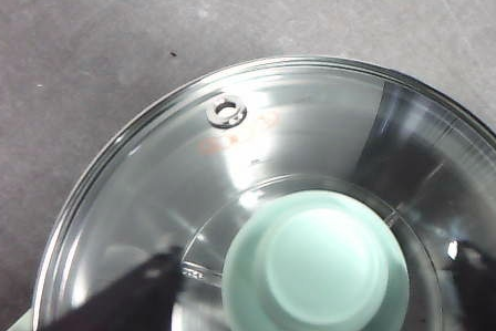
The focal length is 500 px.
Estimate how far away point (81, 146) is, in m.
0.314
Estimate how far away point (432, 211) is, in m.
0.175
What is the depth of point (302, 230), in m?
0.115
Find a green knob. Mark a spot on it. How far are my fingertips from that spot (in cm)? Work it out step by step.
Where the fingertips would meet: pixel (322, 258), depth ≈ 12.3 cm
Green knob: pixel (317, 287), depth ≈ 11.2 cm
Forward = object depth - fingertip depth = 11.2 - 12.3 = -1.1 cm
Right of the fingertips ≈ -0.1 cm
Down from the fingertips ≈ 0.4 cm
Distance = sqrt(forward^2 + right^2 + down^2) = sqrt((-1.1)^2 + (-0.1)^2 + 0.4^2) = 1.2 cm
